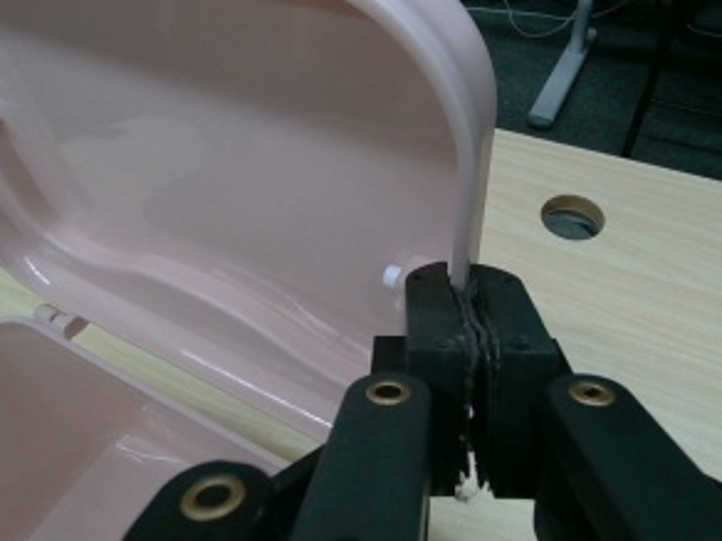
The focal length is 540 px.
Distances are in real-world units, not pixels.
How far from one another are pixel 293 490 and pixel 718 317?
371mm

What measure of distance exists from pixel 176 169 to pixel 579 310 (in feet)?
0.918

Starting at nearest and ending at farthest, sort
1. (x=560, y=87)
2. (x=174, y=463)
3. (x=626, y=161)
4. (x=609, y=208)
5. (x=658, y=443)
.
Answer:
(x=658, y=443)
(x=174, y=463)
(x=609, y=208)
(x=626, y=161)
(x=560, y=87)

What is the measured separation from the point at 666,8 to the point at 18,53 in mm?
1981

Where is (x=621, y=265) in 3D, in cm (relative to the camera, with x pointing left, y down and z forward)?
(-19.1, -0.4, 37.6)

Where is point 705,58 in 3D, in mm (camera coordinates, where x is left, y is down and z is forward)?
(-1019, -630, 1493)

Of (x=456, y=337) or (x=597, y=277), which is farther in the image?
(x=597, y=277)

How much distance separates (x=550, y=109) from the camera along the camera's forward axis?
55.27 inches

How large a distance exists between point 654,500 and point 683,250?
1.283 ft

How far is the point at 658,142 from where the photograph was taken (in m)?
1.328

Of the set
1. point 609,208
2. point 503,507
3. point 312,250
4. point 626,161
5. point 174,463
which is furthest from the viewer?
point 626,161

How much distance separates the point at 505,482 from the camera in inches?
3.04

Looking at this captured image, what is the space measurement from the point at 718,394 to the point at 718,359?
0.083ft

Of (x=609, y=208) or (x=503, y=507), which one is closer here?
(x=503, y=507)

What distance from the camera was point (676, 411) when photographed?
307 millimetres

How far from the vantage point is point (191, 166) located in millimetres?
183

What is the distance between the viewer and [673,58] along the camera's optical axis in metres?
1.506

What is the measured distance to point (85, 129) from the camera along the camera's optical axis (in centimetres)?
19.6

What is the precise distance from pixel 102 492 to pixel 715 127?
1575 millimetres

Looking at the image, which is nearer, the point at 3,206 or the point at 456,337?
the point at 456,337

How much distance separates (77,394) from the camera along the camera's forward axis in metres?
0.288

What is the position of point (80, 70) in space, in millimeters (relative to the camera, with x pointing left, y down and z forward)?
(90, -65, 182)

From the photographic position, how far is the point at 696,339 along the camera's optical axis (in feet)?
1.092
